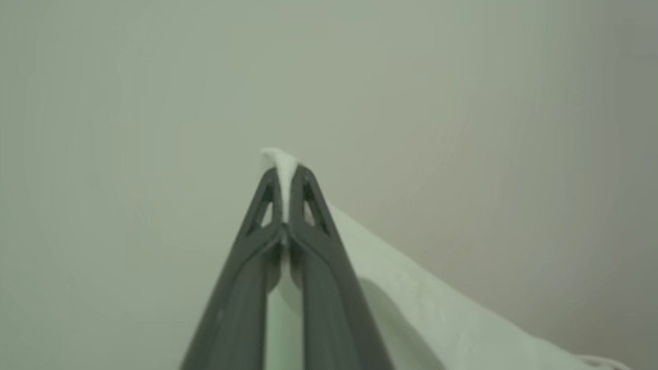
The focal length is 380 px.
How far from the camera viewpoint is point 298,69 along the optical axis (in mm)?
301

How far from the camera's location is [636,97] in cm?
39.7

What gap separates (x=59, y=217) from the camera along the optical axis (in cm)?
26.2

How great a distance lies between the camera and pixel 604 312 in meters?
0.417

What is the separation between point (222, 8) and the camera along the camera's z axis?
0.278m

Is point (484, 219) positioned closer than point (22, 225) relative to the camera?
No

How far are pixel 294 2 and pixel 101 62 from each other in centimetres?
16.1

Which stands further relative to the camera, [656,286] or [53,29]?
[656,286]

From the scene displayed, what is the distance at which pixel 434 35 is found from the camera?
13.01 inches

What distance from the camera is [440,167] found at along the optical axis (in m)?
0.347

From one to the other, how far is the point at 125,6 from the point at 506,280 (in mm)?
412

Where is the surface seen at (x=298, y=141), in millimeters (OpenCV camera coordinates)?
(-26, -36, 309)

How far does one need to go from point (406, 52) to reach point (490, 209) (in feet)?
0.538

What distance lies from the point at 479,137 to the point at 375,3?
6.00 inches

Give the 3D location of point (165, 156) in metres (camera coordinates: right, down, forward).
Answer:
(-0.128, -0.022, 0.280)

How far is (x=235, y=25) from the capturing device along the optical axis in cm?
28.2

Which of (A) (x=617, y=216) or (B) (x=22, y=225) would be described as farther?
(A) (x=617, y=216)

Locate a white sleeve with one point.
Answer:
(441,329)
